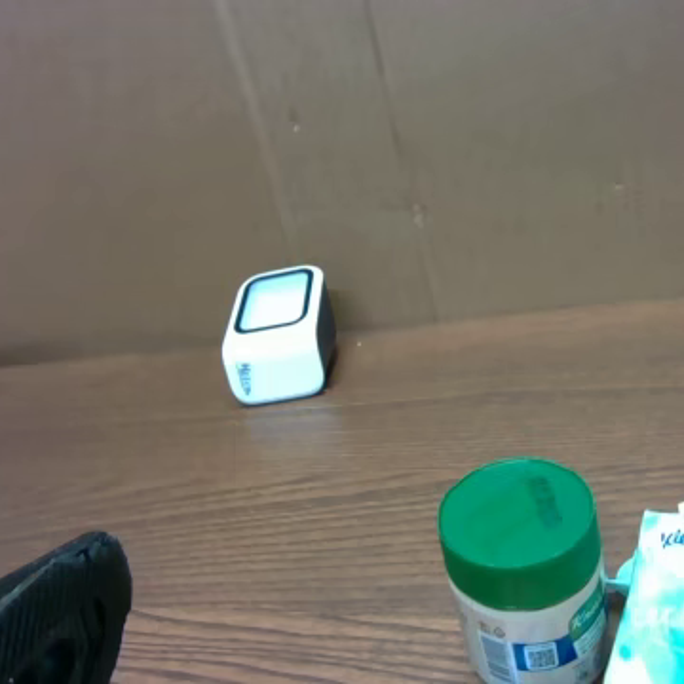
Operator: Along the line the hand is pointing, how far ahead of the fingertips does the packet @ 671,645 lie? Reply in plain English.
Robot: The remaining forward travel before the fingers are even with the packet @ 671,645 is 9.2 centimetres.
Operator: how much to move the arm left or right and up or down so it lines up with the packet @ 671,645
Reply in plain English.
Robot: The alignment correction needed for the packet @ 671,645 in the end effector's frame is 9.2 centimetres to the right and 13.1 centimetres down.
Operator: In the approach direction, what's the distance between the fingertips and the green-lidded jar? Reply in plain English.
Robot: In the gripper's forward direction, the gap from the tips to the green-lidded jar measures 11.4 centimetres.
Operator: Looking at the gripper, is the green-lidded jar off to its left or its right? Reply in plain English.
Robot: To bring the tool in line with the green-lidded jar, nudge it right.
